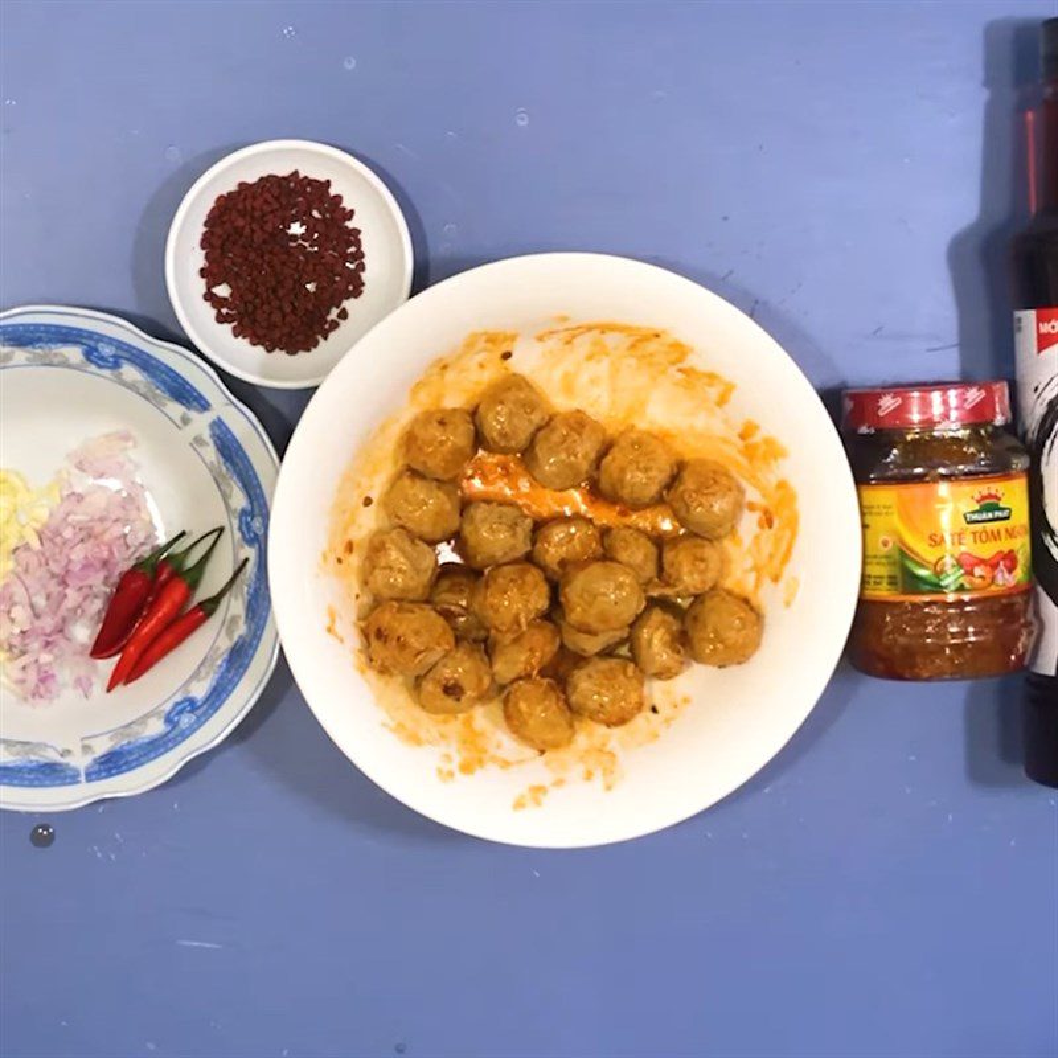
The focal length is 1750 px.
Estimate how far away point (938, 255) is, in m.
0.608
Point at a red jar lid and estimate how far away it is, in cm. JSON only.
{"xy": [926, 406], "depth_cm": 56.2}
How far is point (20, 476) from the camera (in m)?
0.617
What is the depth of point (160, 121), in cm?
60.4
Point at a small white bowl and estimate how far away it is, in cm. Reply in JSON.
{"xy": [374, 244], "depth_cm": 59.6}
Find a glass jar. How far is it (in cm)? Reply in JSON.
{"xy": [939, 533], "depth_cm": 56.1}
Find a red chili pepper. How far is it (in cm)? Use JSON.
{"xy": [162, 614], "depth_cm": 60.2}
